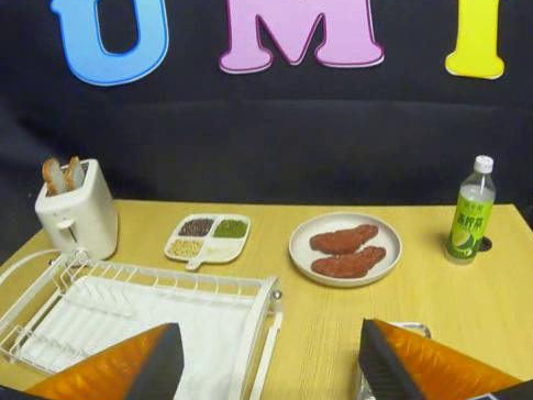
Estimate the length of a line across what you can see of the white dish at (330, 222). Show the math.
True size ≈ 20.4 cm
Edges: (289, 250), (400, 250)
Apparent size = 400 - 289 = 111 px
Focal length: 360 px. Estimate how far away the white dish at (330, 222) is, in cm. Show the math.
Depth = focal length × true size / apparent size = 360 × 20.4 / 111 = 66.2 cm
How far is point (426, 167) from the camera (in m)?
0.822
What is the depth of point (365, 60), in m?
0.710
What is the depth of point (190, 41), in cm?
71.0
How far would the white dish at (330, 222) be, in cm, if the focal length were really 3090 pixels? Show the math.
Depth = focal length × true size / apparent size = 3090 × 20.4 / 111 = 567.9 cm
